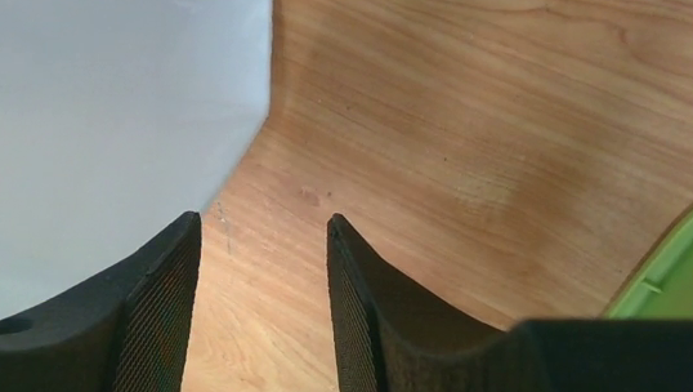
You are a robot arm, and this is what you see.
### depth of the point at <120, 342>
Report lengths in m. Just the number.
0.074

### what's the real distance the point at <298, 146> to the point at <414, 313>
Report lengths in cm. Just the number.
14.6

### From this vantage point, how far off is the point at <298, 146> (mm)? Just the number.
222

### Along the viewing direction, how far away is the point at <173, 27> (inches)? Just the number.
8.8

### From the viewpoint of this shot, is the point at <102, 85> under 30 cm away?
Yes

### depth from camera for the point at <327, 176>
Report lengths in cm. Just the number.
22.1

